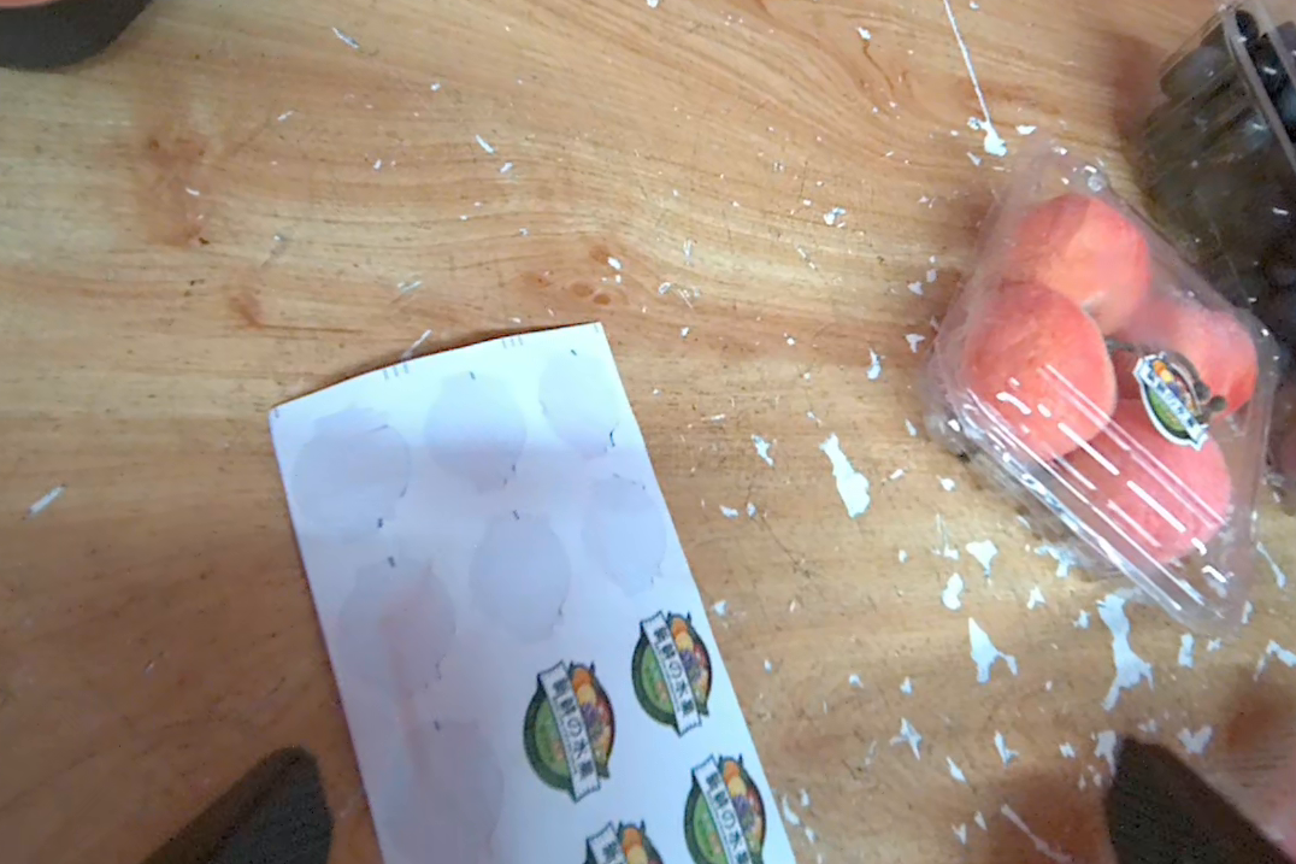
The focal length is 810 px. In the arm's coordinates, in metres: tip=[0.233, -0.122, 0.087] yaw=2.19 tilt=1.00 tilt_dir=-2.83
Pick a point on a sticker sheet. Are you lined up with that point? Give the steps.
Sticker sheet: at (492, 630)
Where the gripper would land if lowered vertically: (547, 776)
Error right in the image ≈ -0.013 m
Error up in the image ≈ 0.024 m
Image right, in the arm's axes = (cos(yaw), sin(yaw)) = (cos(2.19), sin(2.19)) = (-0.580, 0.814)
Image up, in the arm's axes = (-sin(yaw), cos(yaw)) = (-0.814, -0.580)
Move = error right × image right + error up × image up = -0.013 × (-0.580, 0.814) + 0.024 × (-0.814, -0.580) = (-0.012, -0.025) m
Target = tip + move = (0.233, -0.122) + (-0.012, -0.025) = (0.221, -0.147) m
Distance to move = √((-0.012)² + (-0.025)²) = 0.028 m
Lined up (within 0.02 m)? 0.028 ≥ 0.02, so no
